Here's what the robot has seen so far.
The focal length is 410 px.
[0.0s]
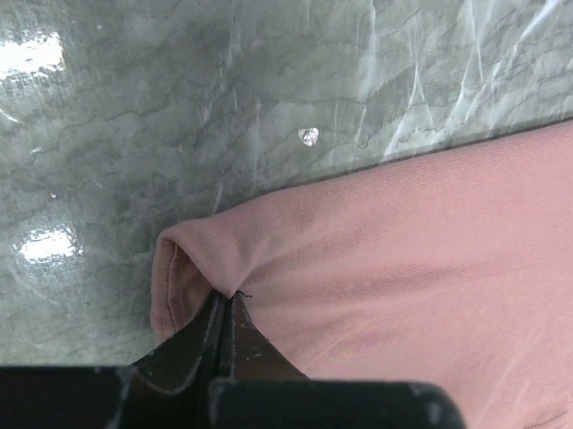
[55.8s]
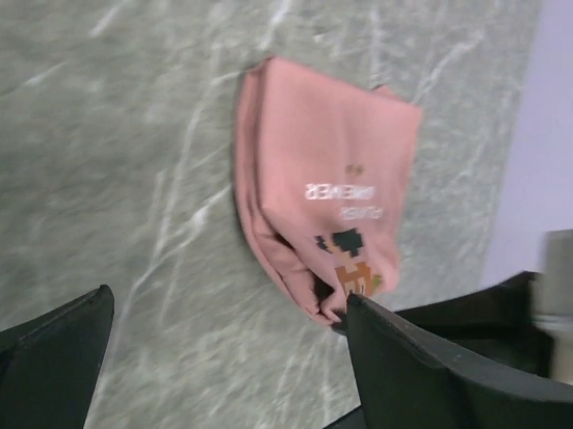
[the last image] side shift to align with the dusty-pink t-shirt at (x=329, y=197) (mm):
right by 78
